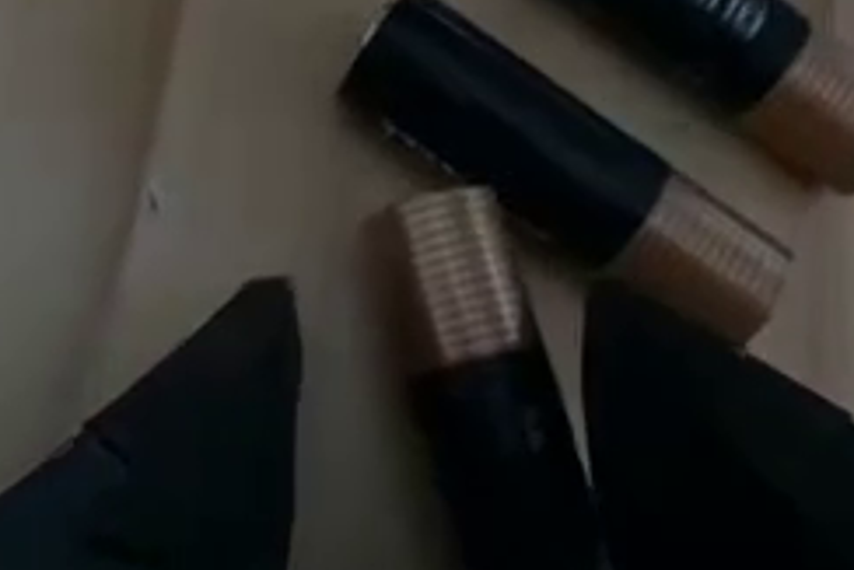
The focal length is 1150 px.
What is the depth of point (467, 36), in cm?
11.5
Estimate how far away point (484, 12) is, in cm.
13.0
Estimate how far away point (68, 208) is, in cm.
11.0
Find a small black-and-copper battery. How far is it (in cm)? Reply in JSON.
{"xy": [442, 82], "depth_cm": 11.3}
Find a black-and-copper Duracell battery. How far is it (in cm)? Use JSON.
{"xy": [824, 106], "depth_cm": 12.5}
